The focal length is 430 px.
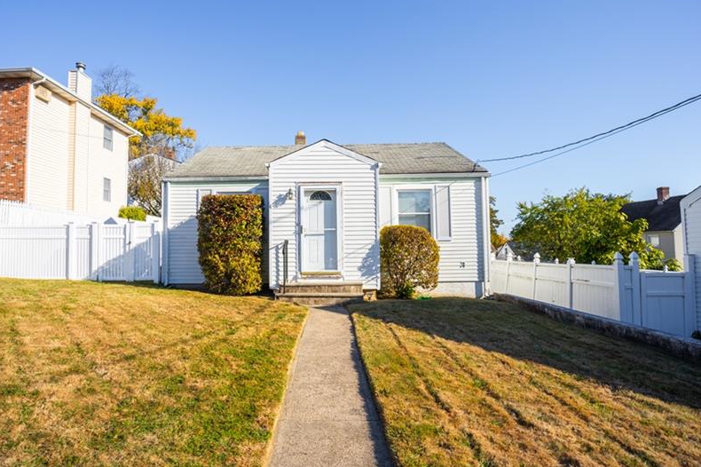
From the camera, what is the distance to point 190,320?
26.0 feet

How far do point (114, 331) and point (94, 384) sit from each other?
2.17 meters

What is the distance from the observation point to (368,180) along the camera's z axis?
41.0 ft

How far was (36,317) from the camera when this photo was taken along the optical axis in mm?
6553

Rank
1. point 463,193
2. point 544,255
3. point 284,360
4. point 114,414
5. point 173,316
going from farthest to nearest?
point 544,255, point 463,193, point 173,316, point 284,360, point 114,414

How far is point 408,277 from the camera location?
1262 cm

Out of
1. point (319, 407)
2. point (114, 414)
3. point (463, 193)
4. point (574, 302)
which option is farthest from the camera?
point (463, 193)

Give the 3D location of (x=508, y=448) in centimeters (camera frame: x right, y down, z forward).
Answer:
(135, 185, 382)

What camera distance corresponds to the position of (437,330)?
8283 millimetres

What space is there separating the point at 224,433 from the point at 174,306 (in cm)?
575

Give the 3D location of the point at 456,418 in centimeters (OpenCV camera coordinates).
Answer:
(104, 184, 437)

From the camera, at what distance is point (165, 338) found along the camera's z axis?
653 cm

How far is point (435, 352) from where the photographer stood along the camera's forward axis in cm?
683

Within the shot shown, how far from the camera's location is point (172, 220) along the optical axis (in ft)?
44.7

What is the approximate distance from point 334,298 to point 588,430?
7.88 metres

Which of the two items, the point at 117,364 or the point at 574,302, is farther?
the point at 574,302

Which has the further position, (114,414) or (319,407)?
(319,407)

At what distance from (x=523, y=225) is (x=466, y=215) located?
5.64 meters

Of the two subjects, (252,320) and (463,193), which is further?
(463,193)

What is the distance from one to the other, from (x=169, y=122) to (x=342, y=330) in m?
30.1

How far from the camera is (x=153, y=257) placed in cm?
1349

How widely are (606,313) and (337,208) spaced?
6878mm

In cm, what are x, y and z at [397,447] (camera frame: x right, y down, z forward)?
(40, 184, 376)
